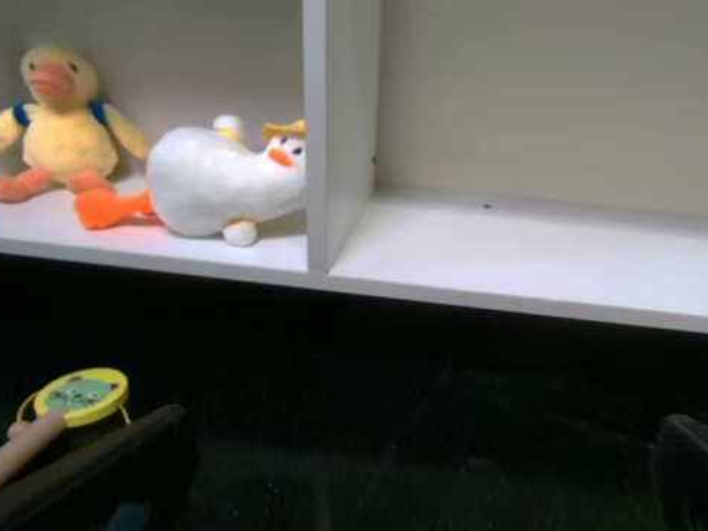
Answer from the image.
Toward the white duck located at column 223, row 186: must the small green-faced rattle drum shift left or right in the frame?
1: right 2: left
1

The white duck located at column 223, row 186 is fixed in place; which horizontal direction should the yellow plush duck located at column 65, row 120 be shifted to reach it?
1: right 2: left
1

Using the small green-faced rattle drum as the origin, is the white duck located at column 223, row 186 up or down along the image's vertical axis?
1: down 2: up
2

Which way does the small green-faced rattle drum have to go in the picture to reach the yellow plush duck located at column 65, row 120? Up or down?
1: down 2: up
2

